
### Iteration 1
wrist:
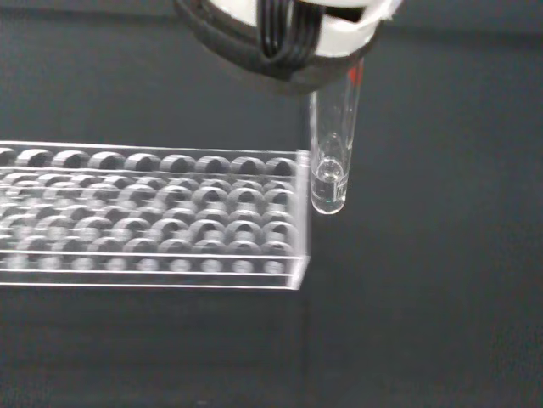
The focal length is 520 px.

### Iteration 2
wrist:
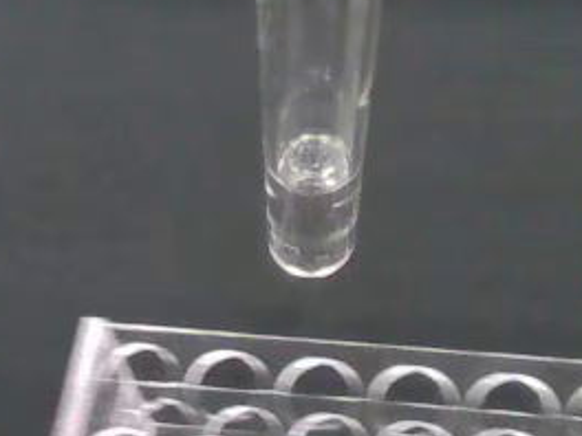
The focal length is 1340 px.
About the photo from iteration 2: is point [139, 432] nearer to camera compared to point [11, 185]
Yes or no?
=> Yes
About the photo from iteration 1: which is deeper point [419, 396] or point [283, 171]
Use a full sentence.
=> Ranking point [419, 396] and point [283, 171] by depth, the farther comes out as point [283, 171].
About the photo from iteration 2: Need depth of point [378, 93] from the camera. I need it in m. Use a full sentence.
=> The distance from the camera to point [378, 93] comes out to 0.484 meters.
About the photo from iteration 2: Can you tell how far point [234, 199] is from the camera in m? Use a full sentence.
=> Seen from the camera, point [234, 199] lies at a depth of 0.467 meters.
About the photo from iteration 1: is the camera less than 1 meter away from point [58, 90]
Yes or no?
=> Yes
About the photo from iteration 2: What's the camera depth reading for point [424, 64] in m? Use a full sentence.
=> The distance from the camera to point [424, 64] comes out to 0.489 meters.
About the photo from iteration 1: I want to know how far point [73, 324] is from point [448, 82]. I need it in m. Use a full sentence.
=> The vector from point [73, 324] to point [448, 82] has a length of 0.390 meters.
